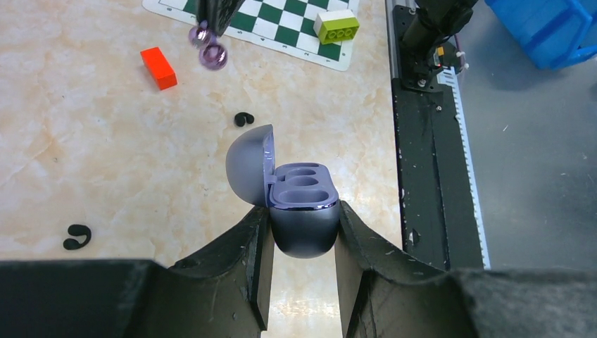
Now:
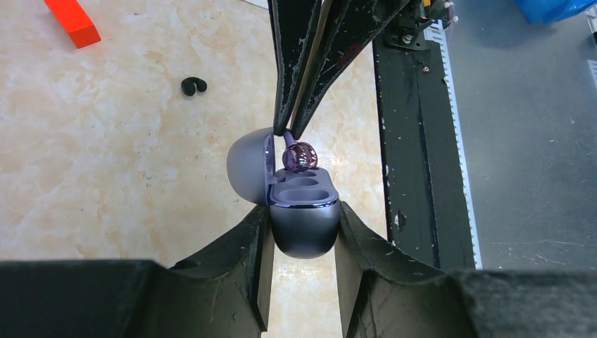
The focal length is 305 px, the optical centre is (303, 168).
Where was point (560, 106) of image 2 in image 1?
[572, 143]
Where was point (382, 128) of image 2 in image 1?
[399, 157]
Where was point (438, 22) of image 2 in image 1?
[451, 68]
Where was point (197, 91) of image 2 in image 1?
[246, 123]
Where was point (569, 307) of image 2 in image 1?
on the gripper
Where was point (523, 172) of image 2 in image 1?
[534, 201]
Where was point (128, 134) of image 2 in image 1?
[193, 154]
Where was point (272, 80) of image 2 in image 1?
[306, 115]
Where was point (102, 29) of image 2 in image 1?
[179, 76]
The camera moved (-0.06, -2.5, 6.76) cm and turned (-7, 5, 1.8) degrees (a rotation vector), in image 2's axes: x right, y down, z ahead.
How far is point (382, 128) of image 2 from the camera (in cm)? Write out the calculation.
In image 1: (399, 157)
Lens distortion: small
With the camera's turn undone = (399, 157) rotated by (7, -5, -1.8) degrees = (370, 117)
Parallax in x = 370 - 382 = -12 px
Pixels from centre = 370 - 303 = 67 px
Depth = (focal length * move right - pixels from centre * move ahead) / parallax = (305 * (-0.06) - 67 * 6.76) / (-12) = (-18.3 - 452.92) / (-12) = -471.22 / (-12) = 39.3 cm
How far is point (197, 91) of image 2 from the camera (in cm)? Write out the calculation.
In image 1: (246, 123)
Lens distortion: small
With the camera's turn undone = (246, 123) rotated by (7, -5, -1.8) degrees = (214, 85)
Parallax in x = 214 - 197 = 17 px
Pixels from centre = 214 - 303 = -89 px
Depth = (focal length * move right - pixels from centre * move ahead) / parallax = (305 * (-0.06) - (-89) * 6.76) / 17 = (-18.3 - (-601.64)) / 17 = 583.34 / 17 = 34.3 cm
